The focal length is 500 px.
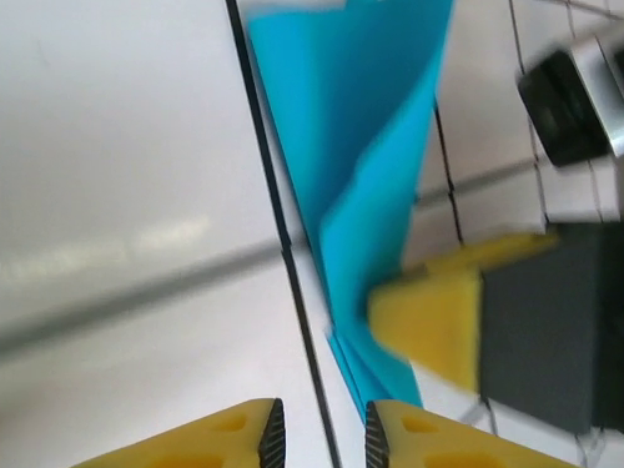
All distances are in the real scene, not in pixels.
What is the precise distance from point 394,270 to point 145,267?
0.296 feet

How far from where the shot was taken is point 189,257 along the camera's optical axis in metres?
0.128

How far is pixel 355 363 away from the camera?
0.165m

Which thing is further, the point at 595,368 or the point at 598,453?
the point at 598,453

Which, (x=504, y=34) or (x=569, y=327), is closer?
(x=569, y=327)

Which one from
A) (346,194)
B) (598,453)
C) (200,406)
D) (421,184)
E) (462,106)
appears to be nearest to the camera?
(200,406)

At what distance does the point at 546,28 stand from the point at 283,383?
0.288 meters

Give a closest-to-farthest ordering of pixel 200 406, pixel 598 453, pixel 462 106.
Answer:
1. pixel 200 406
2. pixel 462 106
3. pixel 598 453

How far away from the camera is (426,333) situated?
14.4 centimetres

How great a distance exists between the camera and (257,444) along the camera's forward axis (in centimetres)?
7.1

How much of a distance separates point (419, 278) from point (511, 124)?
0.508ft

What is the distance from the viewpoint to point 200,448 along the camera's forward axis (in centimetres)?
7.0

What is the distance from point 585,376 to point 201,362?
4.09 inches

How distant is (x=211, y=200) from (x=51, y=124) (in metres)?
0.042

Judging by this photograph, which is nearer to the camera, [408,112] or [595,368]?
[595,368]

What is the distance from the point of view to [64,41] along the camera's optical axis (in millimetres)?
110

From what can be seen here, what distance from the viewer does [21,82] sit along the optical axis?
104mm

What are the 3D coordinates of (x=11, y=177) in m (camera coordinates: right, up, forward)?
(-0.061, 0.012, 0.101)

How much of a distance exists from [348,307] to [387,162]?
0.048 m

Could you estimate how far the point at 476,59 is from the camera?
0.244 meters

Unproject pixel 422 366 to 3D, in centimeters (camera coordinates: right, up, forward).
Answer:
(3.3, -3.9, 14.6)

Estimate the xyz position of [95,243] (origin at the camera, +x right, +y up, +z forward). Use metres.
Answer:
(-0.049, -0.002, 0.112)

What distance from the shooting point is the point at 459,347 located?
136 millimetres
